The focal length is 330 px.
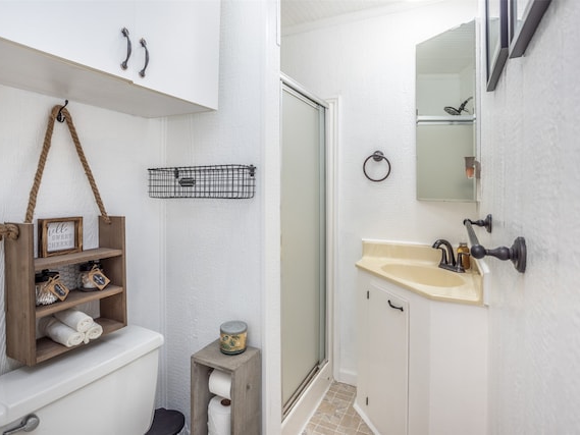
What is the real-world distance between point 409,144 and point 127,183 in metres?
1.54

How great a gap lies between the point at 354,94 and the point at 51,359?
2001mm

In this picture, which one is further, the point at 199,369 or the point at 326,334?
the point at 326,334

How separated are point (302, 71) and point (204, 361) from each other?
6.24 ft

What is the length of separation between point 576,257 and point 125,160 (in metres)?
1.42

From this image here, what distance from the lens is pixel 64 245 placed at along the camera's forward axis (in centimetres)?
115

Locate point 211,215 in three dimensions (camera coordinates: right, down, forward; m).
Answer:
(-0.32, -0.01, 1.36)

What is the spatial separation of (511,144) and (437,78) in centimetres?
139

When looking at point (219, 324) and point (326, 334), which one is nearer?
point (219, 324)

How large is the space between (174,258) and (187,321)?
272 millimetres

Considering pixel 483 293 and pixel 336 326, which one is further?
pixel 336 326

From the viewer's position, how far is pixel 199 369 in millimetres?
1191

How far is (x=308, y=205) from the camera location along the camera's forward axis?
1955mm

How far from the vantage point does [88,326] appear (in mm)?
1081

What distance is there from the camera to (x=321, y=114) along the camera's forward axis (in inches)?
83.7

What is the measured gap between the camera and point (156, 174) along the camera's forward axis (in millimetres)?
1423

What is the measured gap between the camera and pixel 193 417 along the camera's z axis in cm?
118

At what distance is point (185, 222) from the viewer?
4.65 ft

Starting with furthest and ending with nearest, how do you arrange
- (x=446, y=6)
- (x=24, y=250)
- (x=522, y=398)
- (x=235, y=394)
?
1. (x=446, y=6)
2. (x=235, y=394)
3. (x=24, y=250)
4. (x=522, y=398)

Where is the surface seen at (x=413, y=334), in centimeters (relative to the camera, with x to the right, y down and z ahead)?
(54, 51, 145)

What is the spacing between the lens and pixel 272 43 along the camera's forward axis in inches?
49.7

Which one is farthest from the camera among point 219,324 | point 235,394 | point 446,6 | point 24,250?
point 446,6

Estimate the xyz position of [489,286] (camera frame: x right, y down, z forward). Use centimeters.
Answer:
(70, 24, 115)
